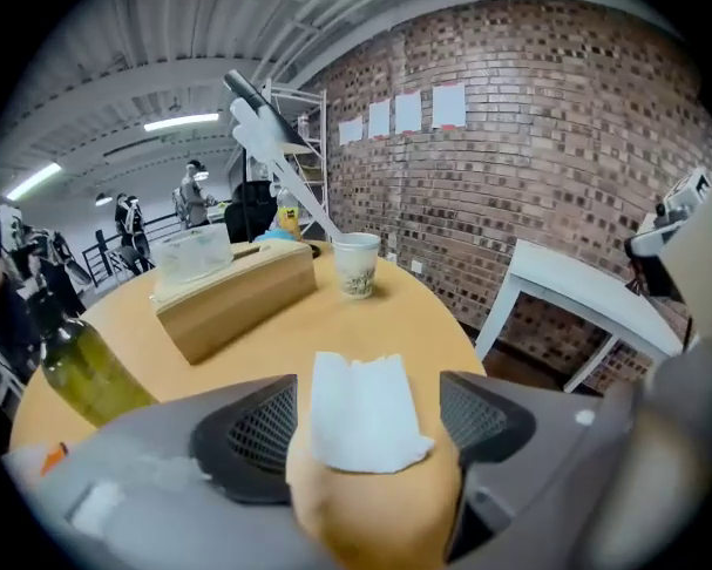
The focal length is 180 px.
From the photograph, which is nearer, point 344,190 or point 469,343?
point 469,343

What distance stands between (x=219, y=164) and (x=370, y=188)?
421.2 centimetres

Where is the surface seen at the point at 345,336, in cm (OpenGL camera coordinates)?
(-1.4, -6.8, -22.9)

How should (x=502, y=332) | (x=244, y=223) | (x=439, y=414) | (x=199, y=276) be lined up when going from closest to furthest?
1. (x=439, y=414)
2. (x=199, y=276)
3. (x=502, y=332)
4. (x=244, y=223)

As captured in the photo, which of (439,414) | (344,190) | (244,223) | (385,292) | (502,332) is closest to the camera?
(439,414)

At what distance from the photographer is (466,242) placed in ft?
3.253

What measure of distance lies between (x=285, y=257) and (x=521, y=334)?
1368 millimetres

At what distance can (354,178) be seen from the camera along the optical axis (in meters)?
1.484

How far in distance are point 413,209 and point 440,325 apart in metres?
1.165

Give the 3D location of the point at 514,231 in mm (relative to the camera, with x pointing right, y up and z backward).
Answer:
(871, 300, -756)

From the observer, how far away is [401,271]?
1.316 ft

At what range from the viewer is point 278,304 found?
265 mm

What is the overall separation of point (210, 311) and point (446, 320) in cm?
32.0

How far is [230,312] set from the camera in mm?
201

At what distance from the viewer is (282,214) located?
512 mm

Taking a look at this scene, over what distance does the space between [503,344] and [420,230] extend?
1.004 meters

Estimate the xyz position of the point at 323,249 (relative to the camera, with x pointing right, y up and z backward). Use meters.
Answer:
(-0.103, 0.112, -0.546)

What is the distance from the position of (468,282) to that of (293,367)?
1.207 meters

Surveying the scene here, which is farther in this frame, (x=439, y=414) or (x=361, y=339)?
(x=361, y=339)

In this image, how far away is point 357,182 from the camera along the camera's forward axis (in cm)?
147.9

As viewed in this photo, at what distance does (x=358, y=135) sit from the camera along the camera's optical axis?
4.167 ft

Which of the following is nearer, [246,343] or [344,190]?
[246,343]

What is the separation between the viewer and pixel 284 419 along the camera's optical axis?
7.2 cm
